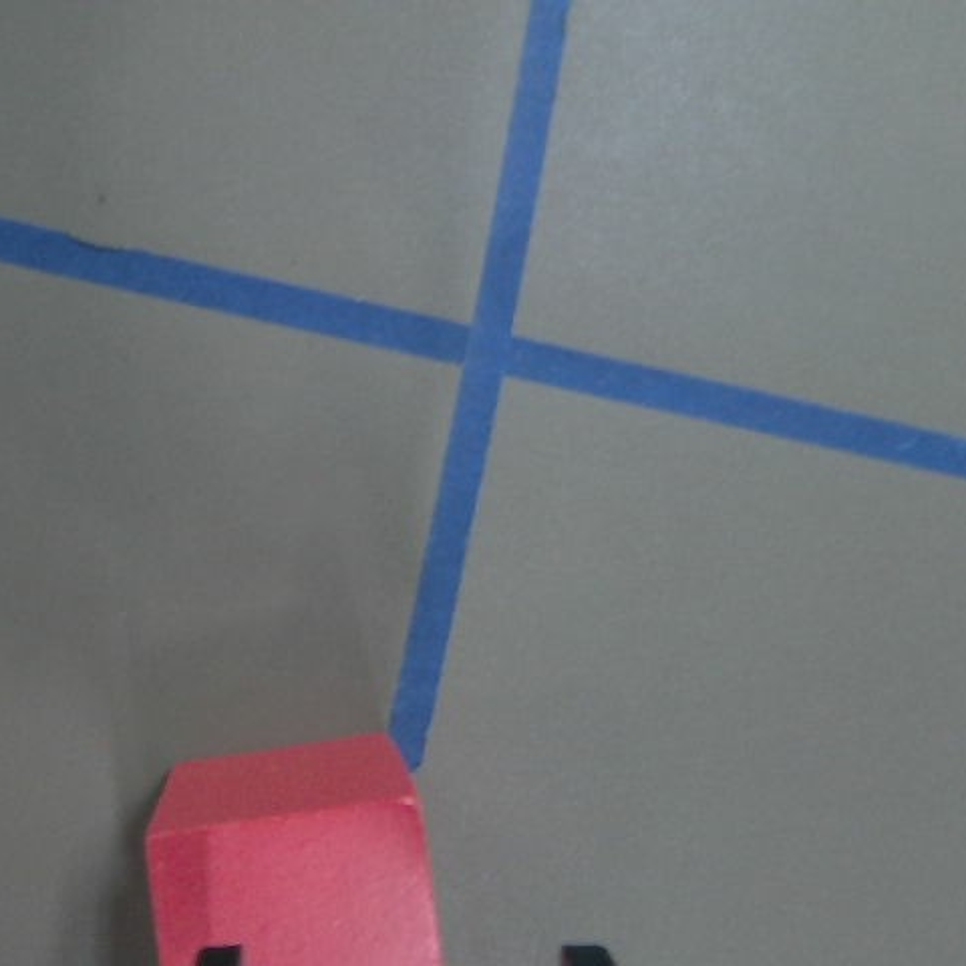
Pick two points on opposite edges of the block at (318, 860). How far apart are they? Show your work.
Physical span: about 5.5 cm
Endpoints: (149, 881), (426, 847)
Apparent span = sqrt((426 - 149)^2 + (881 - 847)^2) = 279 px
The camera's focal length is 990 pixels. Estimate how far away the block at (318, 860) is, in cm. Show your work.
Depth = focal length * physical span / apparent span = 990 * 5.5 / 279 = 19.5 cm
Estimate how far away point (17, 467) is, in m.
0.238
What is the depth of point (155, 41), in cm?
24.6
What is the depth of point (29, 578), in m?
0.238
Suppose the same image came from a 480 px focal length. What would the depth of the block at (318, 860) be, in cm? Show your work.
Depth = focal length * physical span / apparent span = 480 * 5.5 / 279 = 9.5 cm
